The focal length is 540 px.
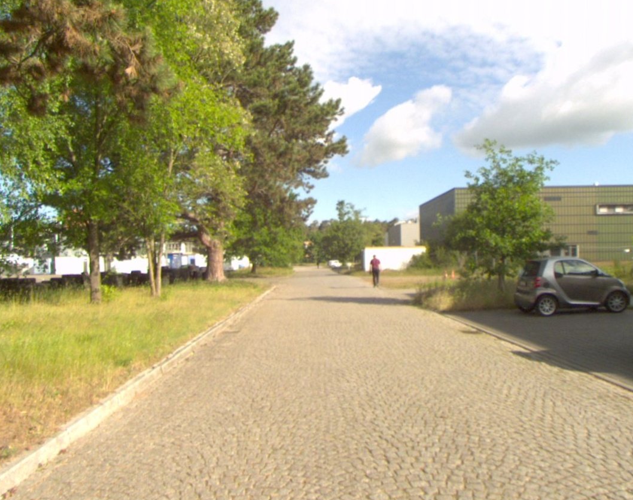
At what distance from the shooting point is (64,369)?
682 cm

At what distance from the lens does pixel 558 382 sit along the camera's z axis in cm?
747

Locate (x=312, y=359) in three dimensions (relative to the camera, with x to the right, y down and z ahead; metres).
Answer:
(-0.05, 1.85, 9.10)

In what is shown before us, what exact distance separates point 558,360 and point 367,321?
6436mm

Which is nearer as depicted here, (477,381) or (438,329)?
(477,381)

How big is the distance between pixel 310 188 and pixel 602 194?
53.5 m

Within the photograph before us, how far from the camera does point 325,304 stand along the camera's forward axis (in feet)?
66.7

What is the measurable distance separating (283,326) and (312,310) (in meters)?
3.98

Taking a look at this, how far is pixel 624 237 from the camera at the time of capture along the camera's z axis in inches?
2744

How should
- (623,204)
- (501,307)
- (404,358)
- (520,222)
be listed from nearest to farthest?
(404,358), (501,307), (520,222), (623,204)

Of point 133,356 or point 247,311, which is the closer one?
point 133,356

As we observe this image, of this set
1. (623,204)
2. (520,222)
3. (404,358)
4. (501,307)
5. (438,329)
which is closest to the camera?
(404,358)

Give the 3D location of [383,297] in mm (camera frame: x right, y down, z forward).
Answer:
(2907, 2076, 23465)

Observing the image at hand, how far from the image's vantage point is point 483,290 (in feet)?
68.5

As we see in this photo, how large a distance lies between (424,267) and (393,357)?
46.1 m

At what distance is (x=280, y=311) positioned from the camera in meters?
18.2

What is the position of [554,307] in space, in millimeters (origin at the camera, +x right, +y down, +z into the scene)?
(6227, 1511, 14209)

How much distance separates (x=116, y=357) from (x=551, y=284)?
1110 cm

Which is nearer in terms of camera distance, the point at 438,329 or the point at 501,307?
the point at 438,329

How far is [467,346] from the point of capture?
10.5 m

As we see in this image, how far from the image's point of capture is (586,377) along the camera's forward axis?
7996 millimetres

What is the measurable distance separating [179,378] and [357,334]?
4989 millimetres

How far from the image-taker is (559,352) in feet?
32.3
